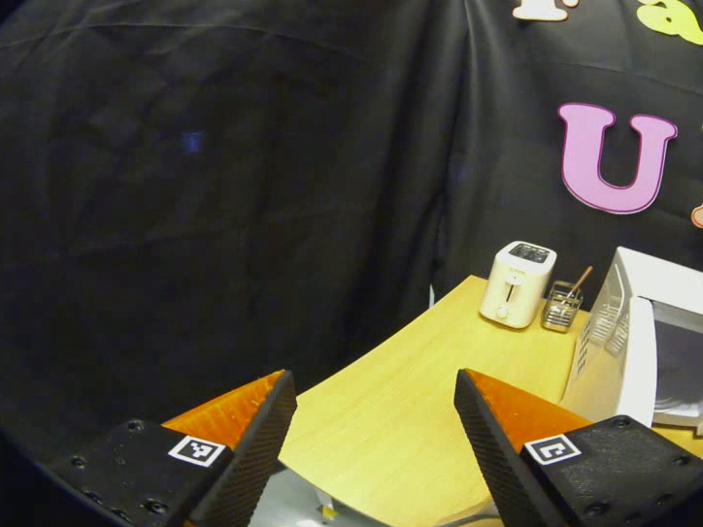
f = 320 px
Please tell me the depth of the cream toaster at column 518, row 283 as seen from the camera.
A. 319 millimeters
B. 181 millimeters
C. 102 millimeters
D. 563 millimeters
D. 563 millimeters
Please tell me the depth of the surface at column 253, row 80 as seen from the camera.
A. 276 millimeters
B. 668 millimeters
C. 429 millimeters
C. 429 millimeters
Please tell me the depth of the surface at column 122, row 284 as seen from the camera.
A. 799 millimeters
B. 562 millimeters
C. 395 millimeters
C. 395 millimeters
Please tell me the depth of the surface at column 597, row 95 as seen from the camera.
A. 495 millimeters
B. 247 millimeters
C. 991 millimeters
A. 495 millimeters
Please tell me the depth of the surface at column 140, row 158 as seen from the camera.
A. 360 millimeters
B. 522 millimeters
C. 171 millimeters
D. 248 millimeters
A. 360 millimeters
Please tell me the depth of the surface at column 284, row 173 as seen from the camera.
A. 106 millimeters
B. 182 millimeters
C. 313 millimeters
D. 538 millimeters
D. 538 millimeters
